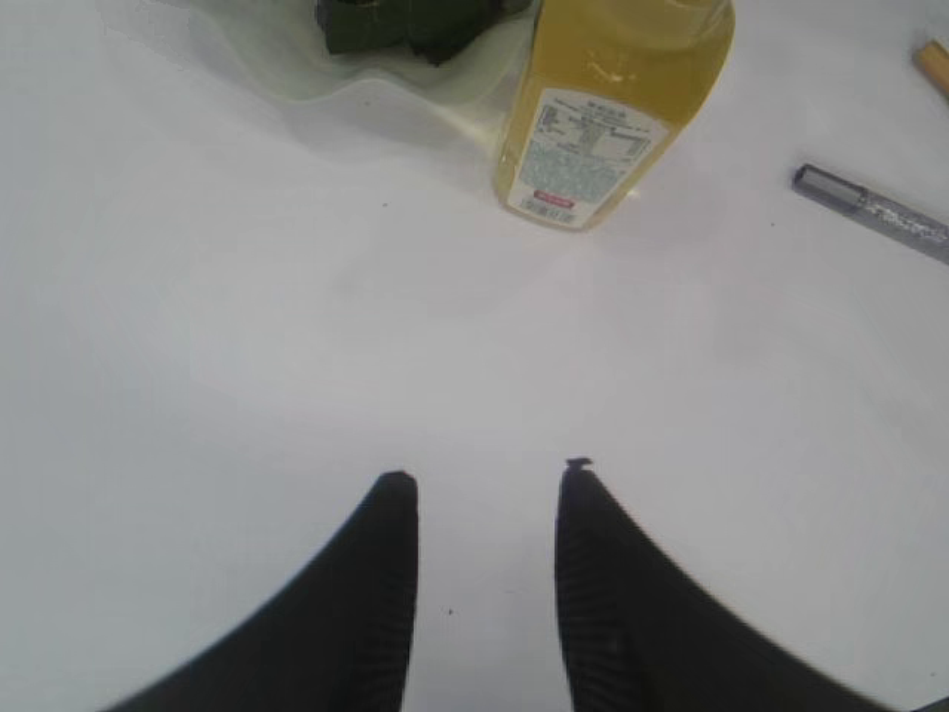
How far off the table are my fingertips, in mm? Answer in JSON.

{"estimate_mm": 210}

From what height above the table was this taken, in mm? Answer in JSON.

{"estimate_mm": 333}

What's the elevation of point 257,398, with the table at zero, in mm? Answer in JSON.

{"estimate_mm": 0}

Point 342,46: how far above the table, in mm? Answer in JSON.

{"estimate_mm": 18}

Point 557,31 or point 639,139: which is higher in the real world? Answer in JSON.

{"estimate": "point 557,31"}

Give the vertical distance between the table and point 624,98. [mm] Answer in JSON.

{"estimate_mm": 127}

